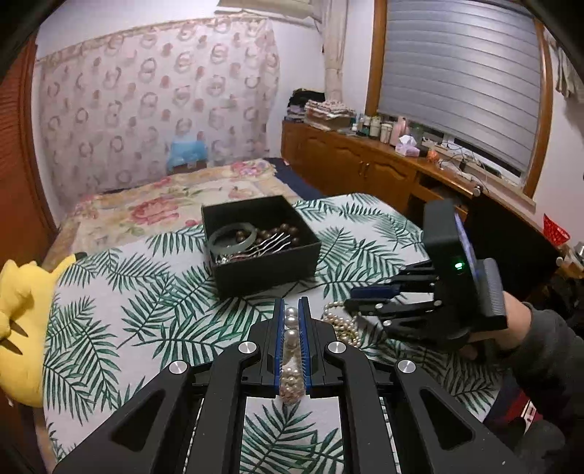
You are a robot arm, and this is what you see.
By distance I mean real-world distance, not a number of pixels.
Q: How far would I have to move to get from the point at (444, 154) to the point at (123, 201) in a straight line? Answer in a sentence.
A: The estimated distance from the point at (123, 201) to the point at (444, 154) is 208.1 centimetres.
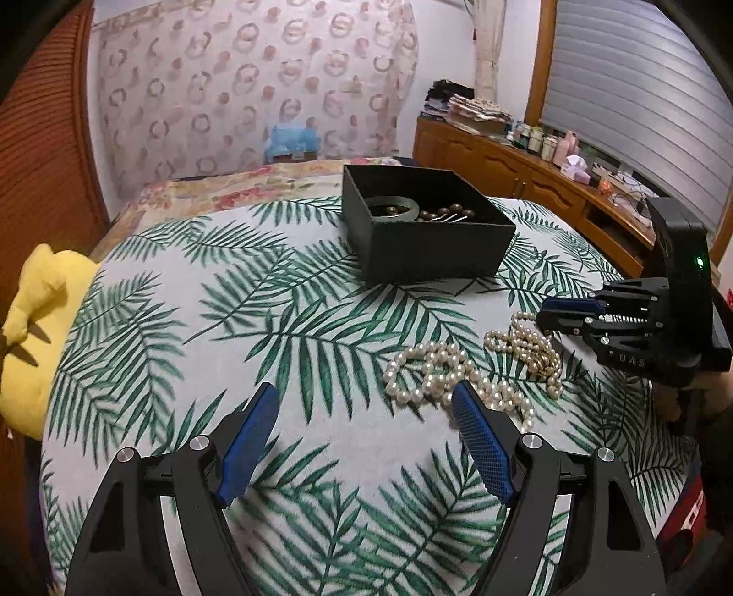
Q: How far would I have to move to get from the point at (257, 219) to the point at (549, 181) in a straight line? Answer in a sentence.
A: The estimated distance from the point at (549, 181) to the point at (257, 219) is 138.2 centimetres.
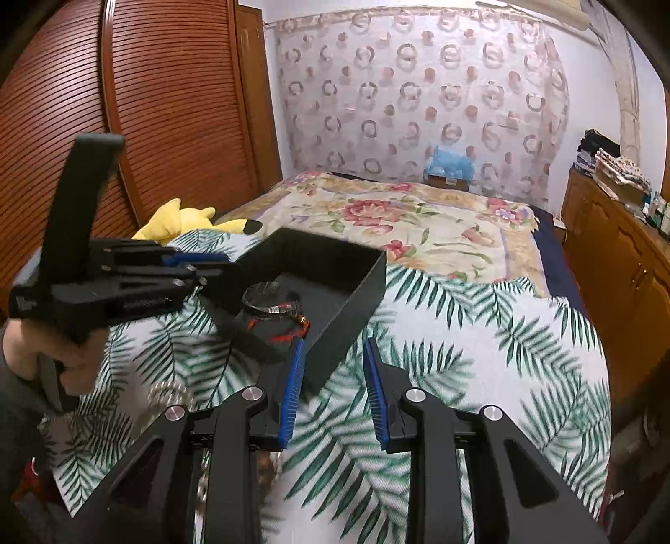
Q: How far would I have to move to get from the point at (550, 253) to the point at (392, 134) in a straight line? Answer in a sentence.
A: The estimated distance from the point at (392, 134) to the point at (550, 253) is 146.4 centimetres.
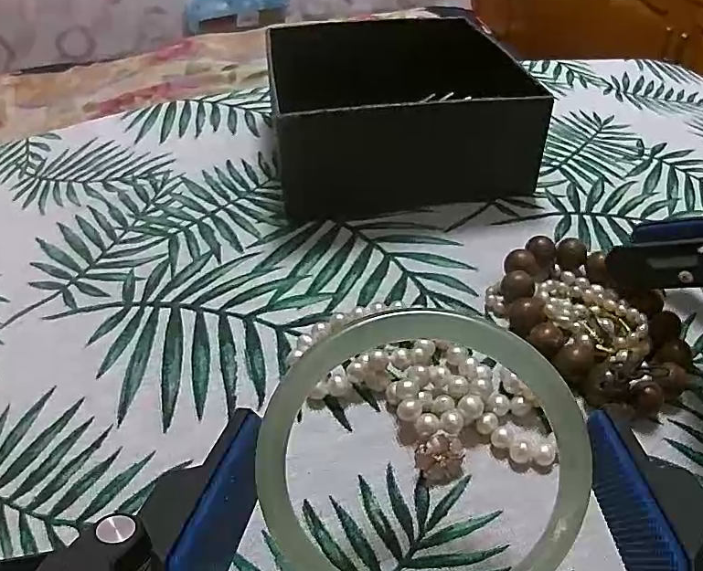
Q: How far would I have to move to get from the point at (115, 170) to the point at (220, 197) in a straight line? Answer in a sentence.
A: The estimated distance from the point at (220, 197) to the point at (115, 170) is 8.1 centimetres.
